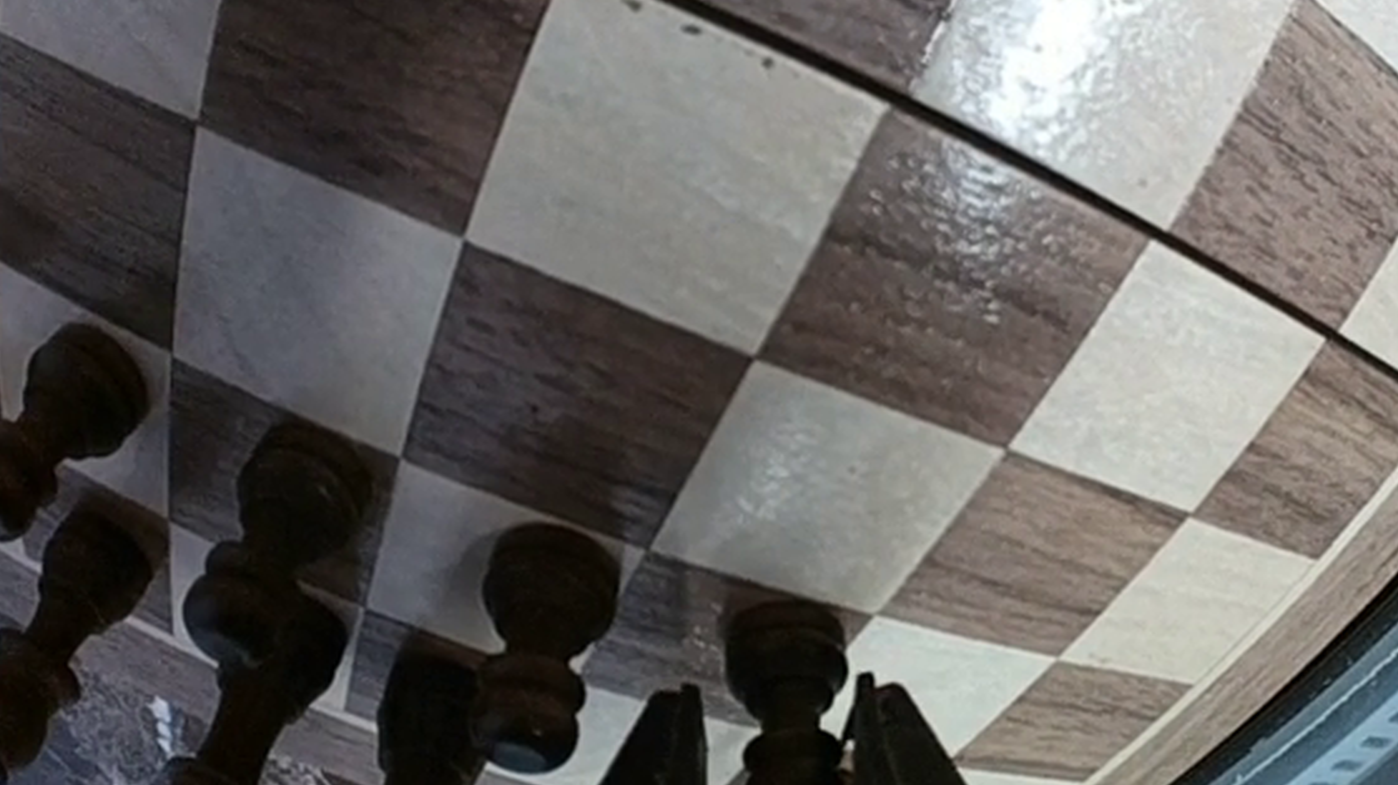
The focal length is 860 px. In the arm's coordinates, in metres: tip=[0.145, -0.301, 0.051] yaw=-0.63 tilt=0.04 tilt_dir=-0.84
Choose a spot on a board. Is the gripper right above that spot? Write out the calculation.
Board: pixel (683, 151)
Spot straight below the gripper: (779, 723)
Error right in the image: about -0.008 m
Error up in the image: about 0.065 m
Image right, in the arm's axes = (cos(yaw), sin(yaw)) = (cos(-0.63), sin(-0.63)) = (0.808, -0.589)
Image up, in the arm's axes = (-sin(yaw), cos(yaw)) = (0.589, 0.808)
Move = error right * image right + error up * image up = -0.008 * (0.808, -0.589) + 0.065 * (0.589, 0.808) = (0.032, 0.057) m
Target = tip + move = (0.145, -0.301) + (0.032, 0.057) = (0.177, -0.244) m
Distance to move = sqrt(0.032^2 + 0.057^2) = 0.065 m
Lined up (within 0.02 m)? 0.065 >= 0.02, so no
